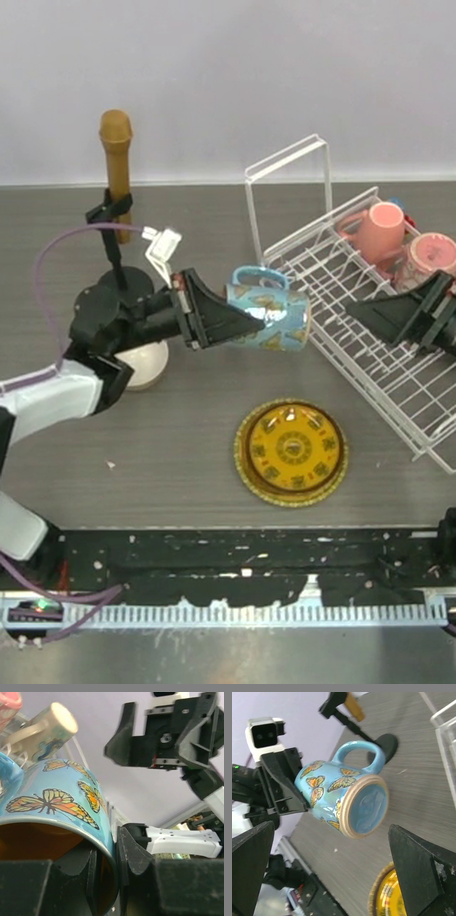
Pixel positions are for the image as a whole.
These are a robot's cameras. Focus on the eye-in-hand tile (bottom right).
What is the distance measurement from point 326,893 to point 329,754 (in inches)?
22.93

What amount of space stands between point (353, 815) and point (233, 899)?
15.2 centimetres

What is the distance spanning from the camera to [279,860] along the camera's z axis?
61.3 centimetres

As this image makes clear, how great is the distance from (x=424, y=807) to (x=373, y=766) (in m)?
0.235

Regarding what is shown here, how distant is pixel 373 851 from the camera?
19.48 inches

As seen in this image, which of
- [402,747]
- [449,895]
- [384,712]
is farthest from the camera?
[384,712]

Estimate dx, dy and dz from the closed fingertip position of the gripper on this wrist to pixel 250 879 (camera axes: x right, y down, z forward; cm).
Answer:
(-4.0, 2.4, -4.2)

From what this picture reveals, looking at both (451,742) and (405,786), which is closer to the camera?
(451,742)

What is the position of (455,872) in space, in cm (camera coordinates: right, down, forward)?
(3.8, 2.3, 7.0)

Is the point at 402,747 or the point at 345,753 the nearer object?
the point at 345,753

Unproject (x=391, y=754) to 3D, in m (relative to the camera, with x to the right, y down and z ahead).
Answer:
(0.132, -0.139, 0.570)

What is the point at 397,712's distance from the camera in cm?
64.1

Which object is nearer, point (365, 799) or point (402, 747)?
point (365, 799)

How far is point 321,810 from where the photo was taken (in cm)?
24.1

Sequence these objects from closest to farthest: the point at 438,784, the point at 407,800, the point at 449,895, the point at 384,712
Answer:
the point at 449,895 → the point at 438,784 → the point at 407,800 → the point at 384,712

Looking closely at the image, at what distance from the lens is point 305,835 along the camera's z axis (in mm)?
779

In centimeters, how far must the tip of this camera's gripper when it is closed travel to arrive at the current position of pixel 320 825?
58.0

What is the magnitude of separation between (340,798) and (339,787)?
0.015 metres

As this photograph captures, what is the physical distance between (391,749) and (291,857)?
538mm

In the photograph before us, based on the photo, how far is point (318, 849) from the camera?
673 mm

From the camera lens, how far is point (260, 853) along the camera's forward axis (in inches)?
4.80

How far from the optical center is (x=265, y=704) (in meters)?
0.751

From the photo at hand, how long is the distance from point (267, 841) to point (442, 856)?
0.105 meters

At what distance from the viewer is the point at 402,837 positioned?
0.122 m

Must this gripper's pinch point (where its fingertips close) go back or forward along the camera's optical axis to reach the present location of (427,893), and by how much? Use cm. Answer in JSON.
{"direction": "back", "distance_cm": 6.0}

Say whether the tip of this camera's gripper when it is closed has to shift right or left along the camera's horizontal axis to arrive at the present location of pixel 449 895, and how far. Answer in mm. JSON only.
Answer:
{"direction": "right", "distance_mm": 48}

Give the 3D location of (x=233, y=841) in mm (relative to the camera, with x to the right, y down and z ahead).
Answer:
(-56, 19, 99)
